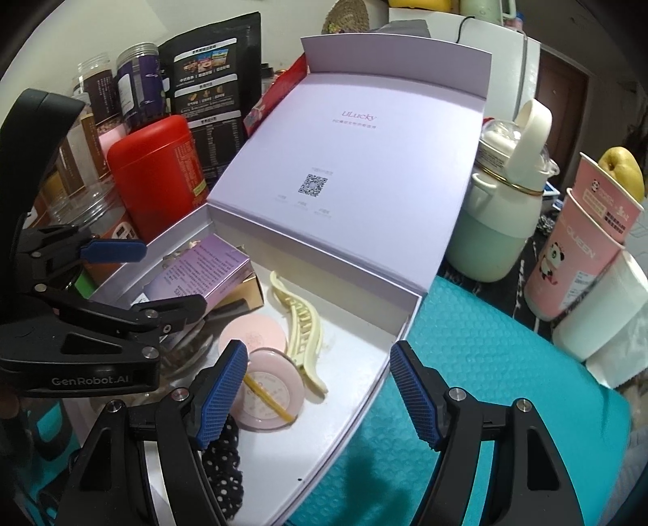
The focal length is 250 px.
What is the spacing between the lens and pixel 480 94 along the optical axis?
0.16 metres

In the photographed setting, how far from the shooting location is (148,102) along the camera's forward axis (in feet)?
0.58

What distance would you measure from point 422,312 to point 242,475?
7.30 inches

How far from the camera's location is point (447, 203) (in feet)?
0.50

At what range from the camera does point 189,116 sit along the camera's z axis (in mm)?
233

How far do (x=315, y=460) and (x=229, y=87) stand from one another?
364 mm

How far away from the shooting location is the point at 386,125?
0.18 m

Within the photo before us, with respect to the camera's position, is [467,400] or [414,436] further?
[414,436]

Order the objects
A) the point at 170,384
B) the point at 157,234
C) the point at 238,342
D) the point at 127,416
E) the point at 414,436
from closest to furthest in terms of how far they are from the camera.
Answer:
the point at 127,416 → the point at 238,342 → the point at 414,436 → the point at 170,384 → the point at 157,234

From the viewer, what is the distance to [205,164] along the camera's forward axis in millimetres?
272

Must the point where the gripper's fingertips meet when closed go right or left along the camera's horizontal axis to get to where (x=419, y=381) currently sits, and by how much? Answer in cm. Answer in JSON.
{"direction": "right", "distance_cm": 3.7}

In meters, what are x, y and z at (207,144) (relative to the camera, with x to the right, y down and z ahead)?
(-0.139, -0.164, 0.258)

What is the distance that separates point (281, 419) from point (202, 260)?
12.4 centimetres

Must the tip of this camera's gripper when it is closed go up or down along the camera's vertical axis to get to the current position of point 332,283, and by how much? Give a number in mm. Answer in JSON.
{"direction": "up", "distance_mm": 31}

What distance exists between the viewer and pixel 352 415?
147mm

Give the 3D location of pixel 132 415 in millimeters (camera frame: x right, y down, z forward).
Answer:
(-67, 50, 59)

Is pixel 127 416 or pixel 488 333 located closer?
pixel 127 416

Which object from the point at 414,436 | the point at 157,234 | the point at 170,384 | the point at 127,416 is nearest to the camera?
the point at 127,416

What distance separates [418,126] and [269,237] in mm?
162

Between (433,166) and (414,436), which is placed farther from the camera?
(433,166)

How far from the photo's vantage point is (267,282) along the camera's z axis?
0.23 metres

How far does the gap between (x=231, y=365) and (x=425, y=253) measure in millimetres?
129

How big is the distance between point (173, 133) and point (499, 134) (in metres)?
0.30

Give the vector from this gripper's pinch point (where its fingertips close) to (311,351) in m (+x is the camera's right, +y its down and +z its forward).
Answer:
(-0.006, 0.014, 0.032)

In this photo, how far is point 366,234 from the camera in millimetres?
165

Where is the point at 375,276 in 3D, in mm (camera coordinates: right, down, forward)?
(36, 0, 159)

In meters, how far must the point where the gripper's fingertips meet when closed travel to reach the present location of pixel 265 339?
0.05
